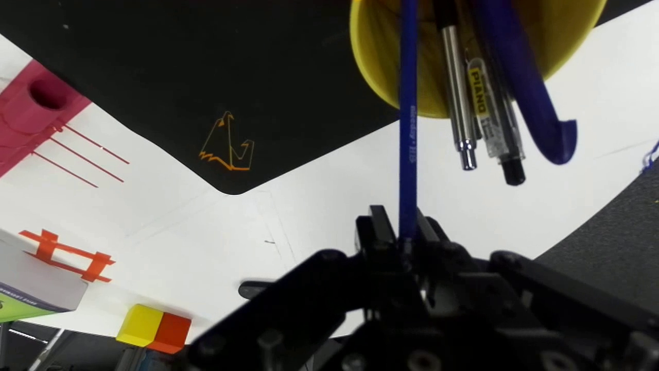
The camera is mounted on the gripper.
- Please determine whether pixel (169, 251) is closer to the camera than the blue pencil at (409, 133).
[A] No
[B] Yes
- A
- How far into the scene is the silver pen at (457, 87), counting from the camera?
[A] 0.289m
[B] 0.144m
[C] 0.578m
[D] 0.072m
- B
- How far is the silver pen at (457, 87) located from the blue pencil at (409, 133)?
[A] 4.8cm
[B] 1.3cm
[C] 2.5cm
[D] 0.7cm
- C
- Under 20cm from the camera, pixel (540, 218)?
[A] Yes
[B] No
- B
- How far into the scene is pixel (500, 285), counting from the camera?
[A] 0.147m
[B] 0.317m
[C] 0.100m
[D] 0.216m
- C
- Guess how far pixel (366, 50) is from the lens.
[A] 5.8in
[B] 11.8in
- A
